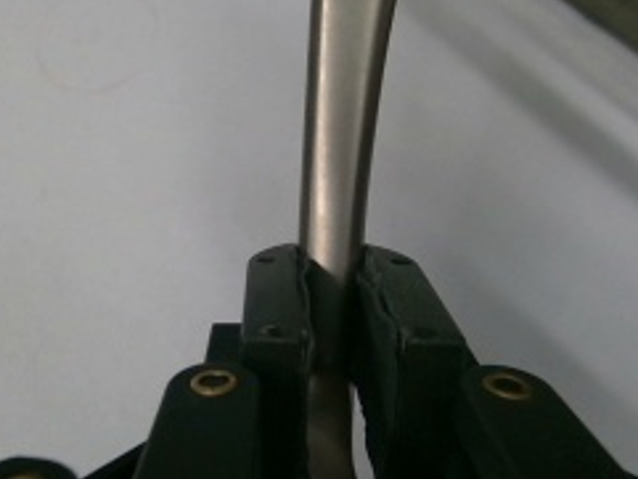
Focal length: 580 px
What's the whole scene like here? Two black gripper fingers close around a slender, silvery-grey object that runs up out of the top of the view. Behind them is a plain, pale greyish surface with soft shadows on the right. A darker patch shows in the top right corner.
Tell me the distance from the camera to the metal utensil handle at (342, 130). 88 millimeters.
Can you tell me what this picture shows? A black two-fingered gripper is holding a smooth, silvery object that looks like a utensil handle, over a plain pale surface.
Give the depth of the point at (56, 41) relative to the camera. 171 millimeters.
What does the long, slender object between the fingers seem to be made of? It seems to be made of metal.
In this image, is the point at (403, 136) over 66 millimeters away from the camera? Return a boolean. True
